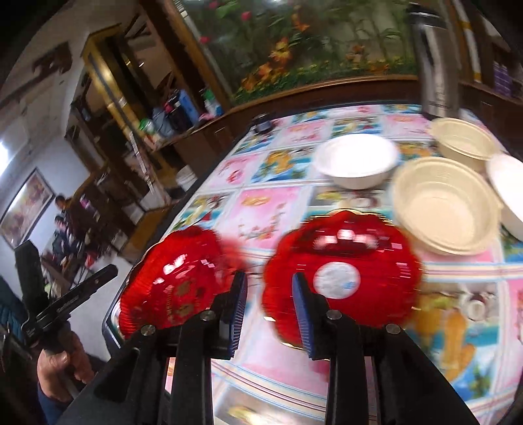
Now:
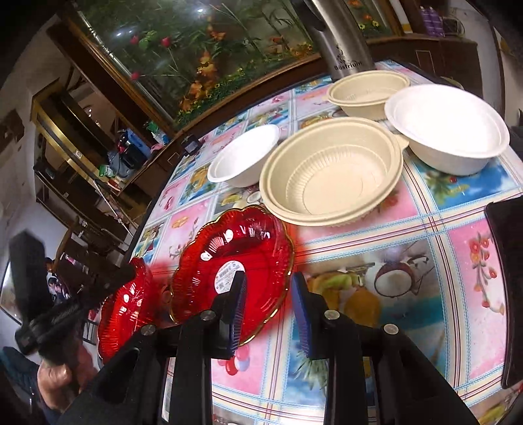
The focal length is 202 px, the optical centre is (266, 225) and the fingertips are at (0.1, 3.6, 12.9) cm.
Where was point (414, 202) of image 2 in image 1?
[492, 251]
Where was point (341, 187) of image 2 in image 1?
[445, 221]
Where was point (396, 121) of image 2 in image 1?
[495, 183]
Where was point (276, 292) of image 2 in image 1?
[404, 304]
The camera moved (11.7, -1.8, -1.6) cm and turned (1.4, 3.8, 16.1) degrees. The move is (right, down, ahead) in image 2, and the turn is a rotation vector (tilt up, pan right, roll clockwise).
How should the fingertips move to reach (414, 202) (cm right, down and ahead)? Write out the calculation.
Same point in image 1: (492, 251)
Lens distortion: too large to triangulate
Estimated depth ≈ 15.2 cm
Right of the camera ≈ 13.9 cm
Down from the camera ≈ -2.1 cm
Offset = (right, down, depth) − fingertips = (13.9, -2.1, 15.2) − (0.1, 3.6, 12.9) = (13.8, -5.7, 2.3) cm
Between the fingers? no
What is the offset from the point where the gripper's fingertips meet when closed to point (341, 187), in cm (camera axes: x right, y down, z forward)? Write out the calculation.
Same point in image 1: (445, 221)
Lens distortion: too large to triangulate
Estimated depth ≈ 20.9 cm
Right of the camera ≈ 8.2 cm
Down from the camera ≈ -4.1 cm
Offset = (right, down, depth) − fingertips = (8.2, -4.1, 20.9) − (0.1, 3.6, 12.9) = (8.1, -7.7, 8.0) cm
Between the fingers? no
